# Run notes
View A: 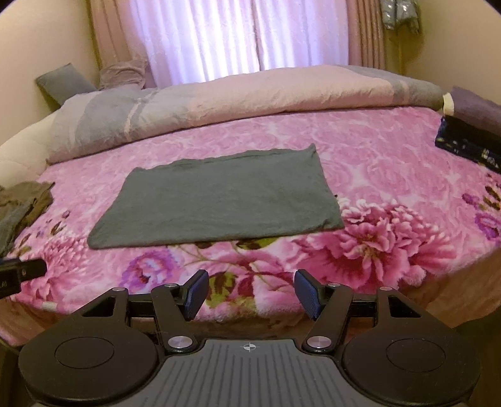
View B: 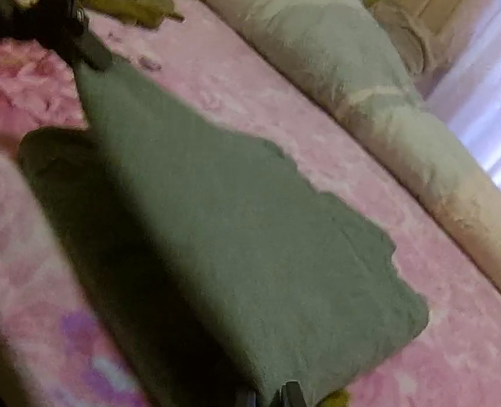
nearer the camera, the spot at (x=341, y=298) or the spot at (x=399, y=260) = The spot at (x=341, y=298)
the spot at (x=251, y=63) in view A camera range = 1.73 m
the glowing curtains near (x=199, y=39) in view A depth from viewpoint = 1.57 m
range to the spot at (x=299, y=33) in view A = 1.56 m
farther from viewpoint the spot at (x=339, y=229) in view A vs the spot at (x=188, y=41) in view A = The spot at (x=188, y=41) in view A
